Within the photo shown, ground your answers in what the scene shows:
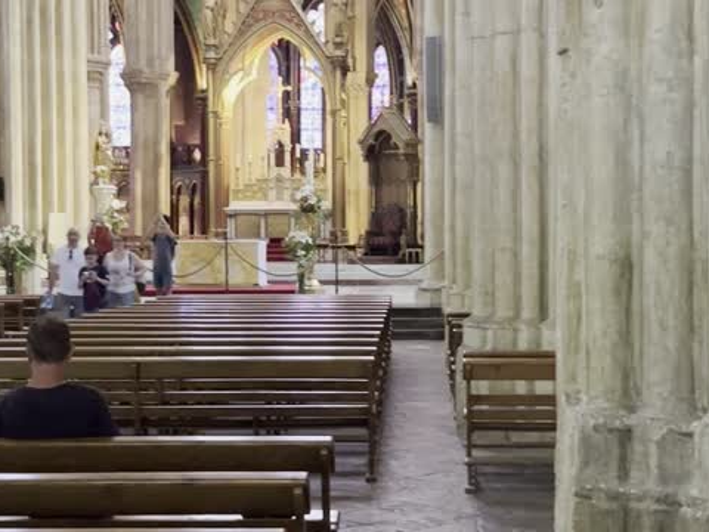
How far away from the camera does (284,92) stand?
47890 mm

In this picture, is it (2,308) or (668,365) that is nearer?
(668,365)

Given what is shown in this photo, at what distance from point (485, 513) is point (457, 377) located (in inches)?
153

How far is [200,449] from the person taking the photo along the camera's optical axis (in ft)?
16.2

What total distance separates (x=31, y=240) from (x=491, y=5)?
1469cm

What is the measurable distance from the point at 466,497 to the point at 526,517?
2.00 ft

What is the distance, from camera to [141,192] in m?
35.5

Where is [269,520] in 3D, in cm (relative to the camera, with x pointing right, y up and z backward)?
(-27, -82, -421)

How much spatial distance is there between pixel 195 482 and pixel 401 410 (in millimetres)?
7727

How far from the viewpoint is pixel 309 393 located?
865 centimetres

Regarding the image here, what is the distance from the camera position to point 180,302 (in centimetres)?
1650

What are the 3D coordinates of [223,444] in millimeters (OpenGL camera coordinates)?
(-498, -678, -4990)

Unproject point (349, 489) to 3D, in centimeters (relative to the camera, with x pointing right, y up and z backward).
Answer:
(-3, -137, -803)

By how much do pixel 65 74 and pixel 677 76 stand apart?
24623mm

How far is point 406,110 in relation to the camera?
47.6 metres

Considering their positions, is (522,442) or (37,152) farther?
(37,152)

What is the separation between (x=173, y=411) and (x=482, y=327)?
3792 mm

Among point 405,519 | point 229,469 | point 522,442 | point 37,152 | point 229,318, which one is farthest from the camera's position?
point 37,152

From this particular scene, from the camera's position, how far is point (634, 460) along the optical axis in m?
5.42

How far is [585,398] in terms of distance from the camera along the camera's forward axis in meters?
5.63

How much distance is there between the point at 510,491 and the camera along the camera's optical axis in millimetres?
8095

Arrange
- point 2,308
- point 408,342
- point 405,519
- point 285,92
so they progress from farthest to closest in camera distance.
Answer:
point 285,92, point 408,342, point 2,308, point 405,519

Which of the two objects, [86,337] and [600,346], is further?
[86,337]
